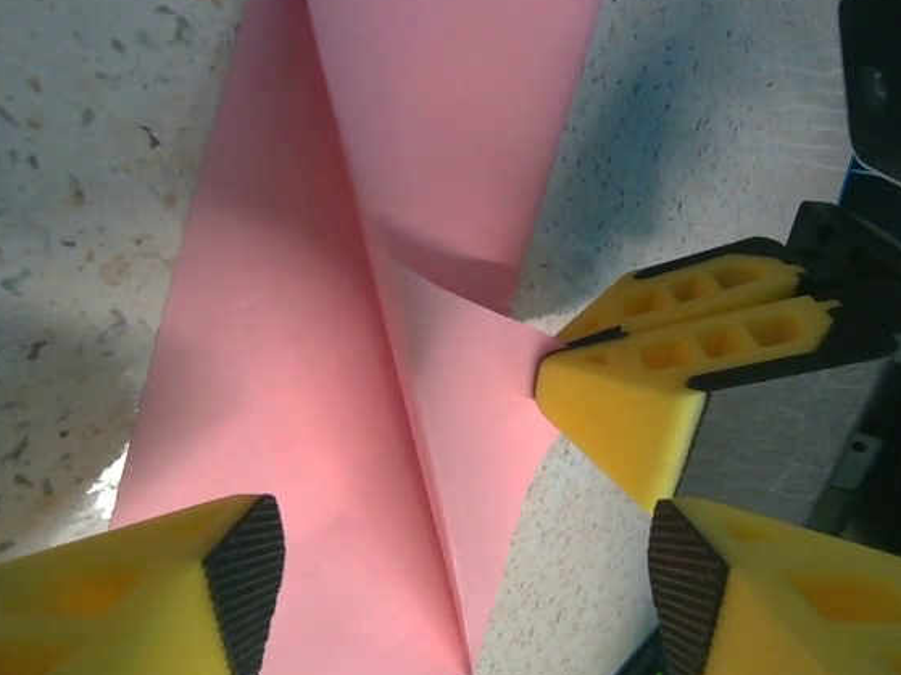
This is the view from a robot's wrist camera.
claw alignment to the paper at (321, 379) ... 2.8 cm left / 0.2 cm up
the paper at (321, 379) along-axis offset from the fingertips ... 3.5 cm
